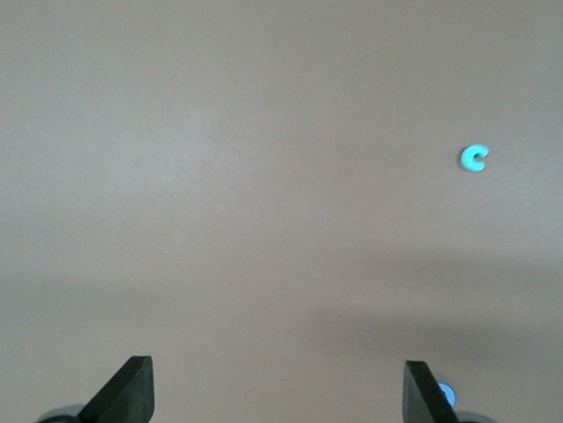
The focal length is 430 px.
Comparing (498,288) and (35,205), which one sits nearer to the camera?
(498,288)

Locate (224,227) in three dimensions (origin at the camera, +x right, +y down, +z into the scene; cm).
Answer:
(-5.5, 1.6, 42.3)

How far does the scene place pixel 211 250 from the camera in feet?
1.391

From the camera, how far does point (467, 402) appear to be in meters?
0.411

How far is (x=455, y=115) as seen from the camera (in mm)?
405

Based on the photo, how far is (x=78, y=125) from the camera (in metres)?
0.429

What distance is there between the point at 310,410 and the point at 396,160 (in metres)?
0.263

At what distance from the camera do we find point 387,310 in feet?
1.359

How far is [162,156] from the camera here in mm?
424

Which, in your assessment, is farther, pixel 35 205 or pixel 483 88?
pixel 35 205

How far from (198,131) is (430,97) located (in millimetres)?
228

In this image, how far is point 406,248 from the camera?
0.411m

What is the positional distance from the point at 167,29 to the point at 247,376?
349mm

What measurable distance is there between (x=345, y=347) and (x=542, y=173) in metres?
0.258

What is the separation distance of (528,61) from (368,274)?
0.258 meters

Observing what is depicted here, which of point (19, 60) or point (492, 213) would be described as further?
point (19, 60)

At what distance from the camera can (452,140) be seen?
0.406 m

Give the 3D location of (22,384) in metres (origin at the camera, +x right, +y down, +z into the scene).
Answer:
(-0.262, 0.176, 0.440)

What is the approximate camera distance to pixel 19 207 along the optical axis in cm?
43.5

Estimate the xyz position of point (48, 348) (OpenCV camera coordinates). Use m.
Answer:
(-0.234, 0.138, 0.437)

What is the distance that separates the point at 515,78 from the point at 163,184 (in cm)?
35.8
